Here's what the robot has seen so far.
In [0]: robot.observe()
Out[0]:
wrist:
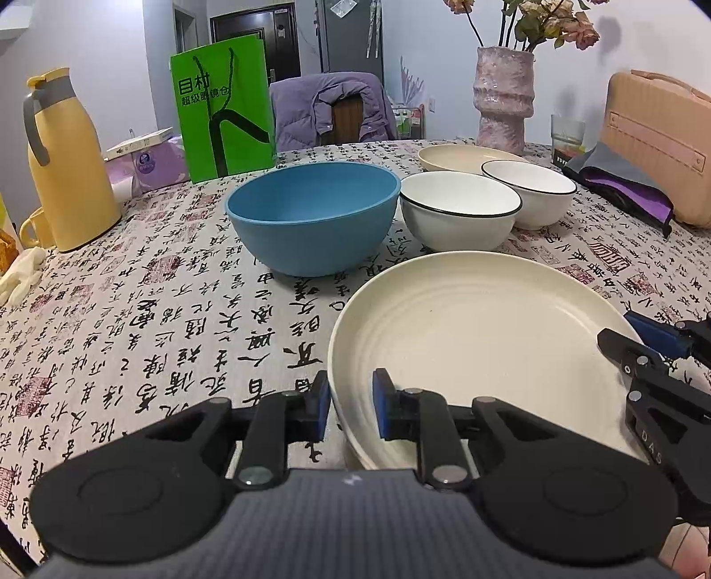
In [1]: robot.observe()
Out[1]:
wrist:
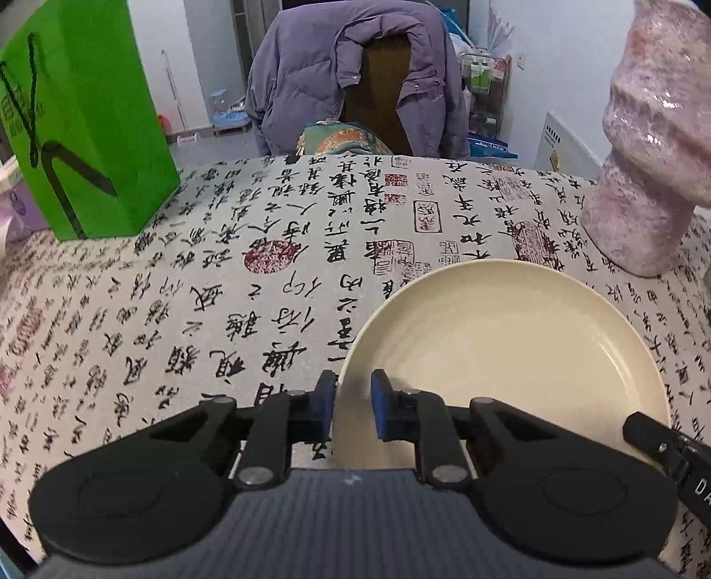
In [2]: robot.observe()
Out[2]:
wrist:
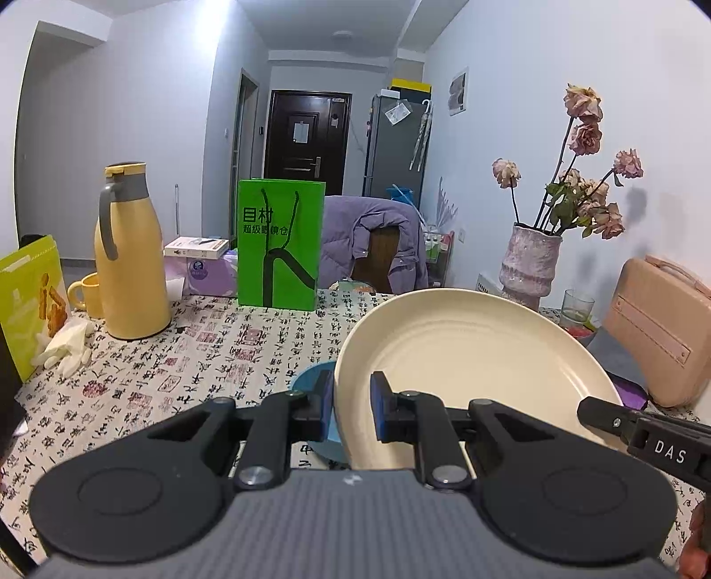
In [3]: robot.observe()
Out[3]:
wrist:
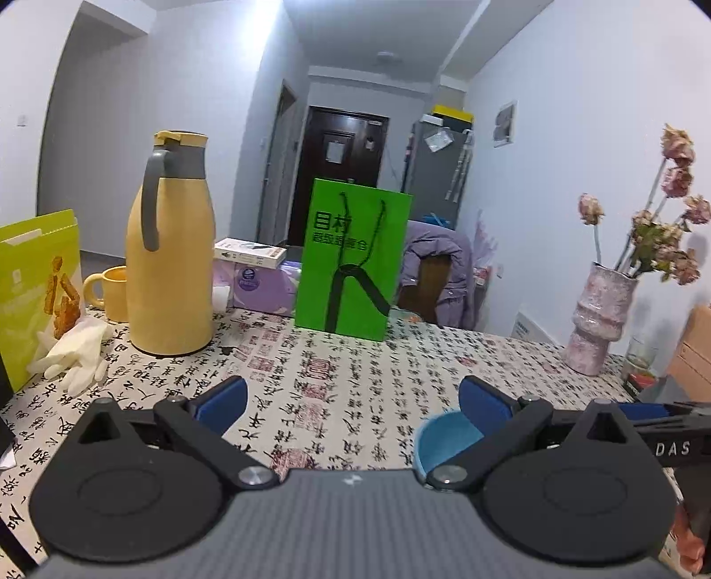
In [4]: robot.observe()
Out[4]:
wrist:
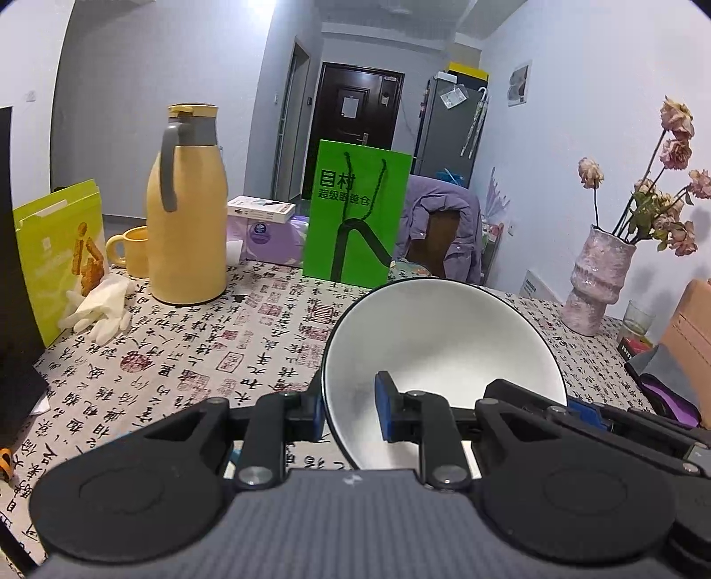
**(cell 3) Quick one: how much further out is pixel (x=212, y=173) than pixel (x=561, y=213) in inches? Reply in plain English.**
The depth of pixel (x=212, y=173) exceeds that of pixel (x=561, y=213) by 46.5 inches.

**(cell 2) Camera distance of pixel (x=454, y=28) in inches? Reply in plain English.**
The distance from the camera to pixel (x=454, y=28) is 82.0 inches.

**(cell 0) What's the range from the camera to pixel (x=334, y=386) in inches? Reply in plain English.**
Along the camera's viewing axis, pixel (x=334, y=386) is 5.8 inches out.

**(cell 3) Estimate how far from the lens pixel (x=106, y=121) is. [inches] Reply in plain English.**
Pixel (x=106, y=121) has a depth from the camera of 90.1 inches.

